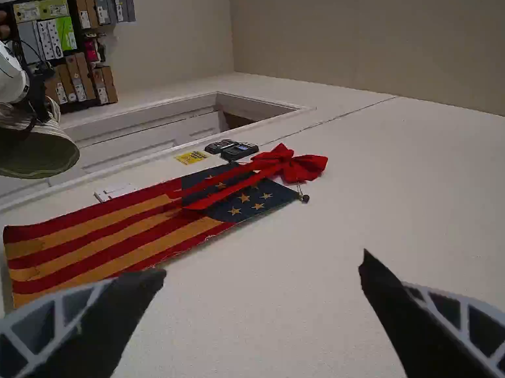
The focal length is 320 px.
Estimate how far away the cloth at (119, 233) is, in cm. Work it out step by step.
Actual size ≈ 72.6 cm
Edges: (8, 268), (281, 184)
Size in the image = √((281 - 8)² + (268 - 184)²) = 286 px
Distance from the camera = focal length × actual size / size in the image = 320 × 72.6 / 286 = 81.2 cm
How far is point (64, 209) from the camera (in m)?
0.894
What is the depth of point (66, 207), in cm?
89.9
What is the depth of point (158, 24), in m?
2.370
